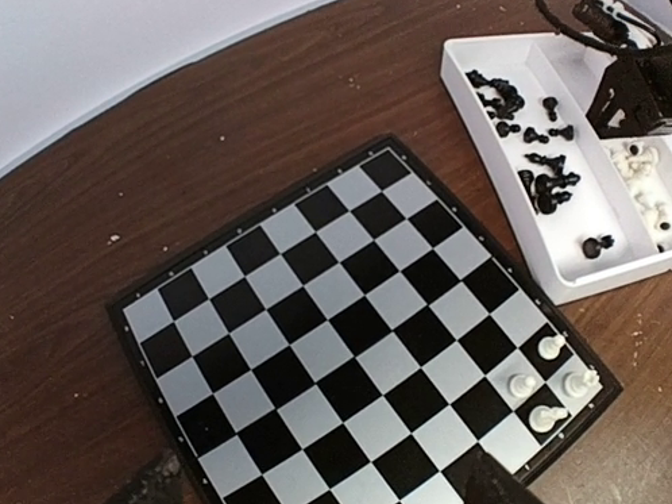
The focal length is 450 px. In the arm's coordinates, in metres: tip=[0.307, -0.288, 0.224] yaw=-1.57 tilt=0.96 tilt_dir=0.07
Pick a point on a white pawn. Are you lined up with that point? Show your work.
White pawn: at (579, 384)
Where the gripper would land if lowered vertically: (351, 482)
Gap right in the image ~ 0.156 m
Gap up in the image ~ 0.051 m
Image right, in the arm's axes = (cos(yaw), sin(yaw)) = (cos(-1.57), sin(-1.57)) = (0.001, -1.000)
Image up, in the arm's axes = (-sin(yaw), cos(yaw)) = (1.000, 0.001)
Move = gap right * image right + gap up * image up = 0.156 * (0.001, -1.000) + 0.051 * (1.000, 0.001) = (0.051, -0.156) m
Target = tip + move = (0.307, -0.288) + (0.051, -0.156) = (0.358, -0.444) m
Length of the move = sqrt(0.051**2 + (-0.156)**2) = 0.164 m
Lined up (within 0.02 m)? 0.164 >= 0.02, so no
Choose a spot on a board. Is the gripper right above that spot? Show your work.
Board: at (327, 354)
Where the gripper would land if lowered vertically: (351, 482)
Gap right in the image ~ -0.015 m
Gap up in the image ~ 0.086 m
Image right, in the arm's axes = (cos(yaw), sin(yaw)) = (cos(-1.57), sin(-1.57)) = (0.001, -1.000)
Image up, in the arm's axes = (-sin(yaw), cos(yaw)) = (1.000, 0.001)
Move = gap right * image right + gap up * image up = -0.015 * (0.001, -1.000) + 0.086 * (1.000, 0.001) = (0.086, 0.015) m
Target = tip + move = (0.307, -0.288) + (0.086, 0.015) = (0.393, -0.273) m
Length of the move = sqrt(0.086**2 + 0.015**2) = 0.087 m
Lined up (within 0.02 m)? 0.087 >= 0.02, so no
